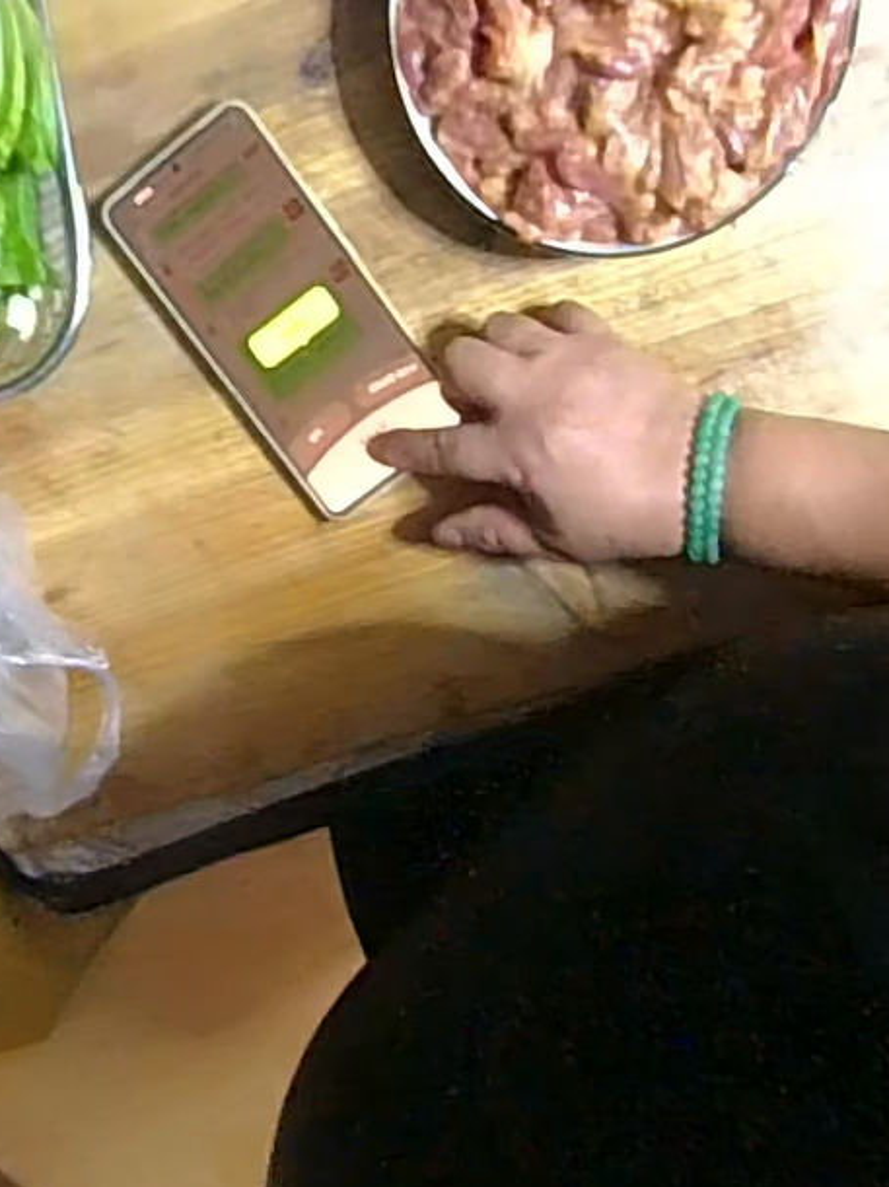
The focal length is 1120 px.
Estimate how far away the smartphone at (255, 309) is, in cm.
47.6
